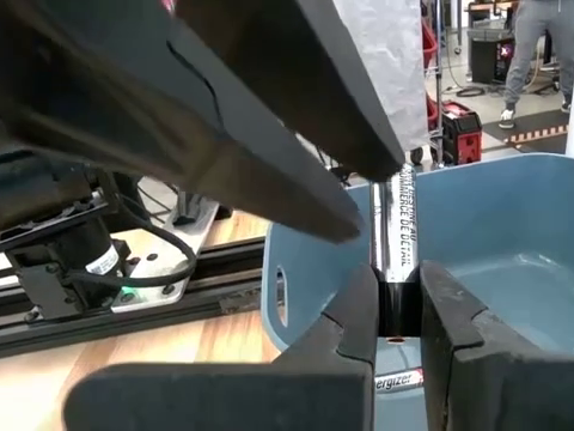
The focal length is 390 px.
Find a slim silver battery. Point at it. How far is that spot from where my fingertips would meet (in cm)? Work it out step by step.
Where the fingertips would meet: pixel (383, 284), depth ≈ 10.9 cm
Slim silver battery: pixel (392, 195), depth ≈ 11.3 cm
Ahead = object depth - fingertip depth = 11.3 - 10.9 = 0.4 cm
Right of the fingertips ≈ 0.3 cm
Down from the fingertips ≈ -2.5 cm
Total distance = √(ahead² + right² + down²) = √(0.4² + 0.3² + (-2.5)²) = 2.5 cm
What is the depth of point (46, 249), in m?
0.255
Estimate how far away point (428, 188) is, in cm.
26.6
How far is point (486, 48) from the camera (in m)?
4.089
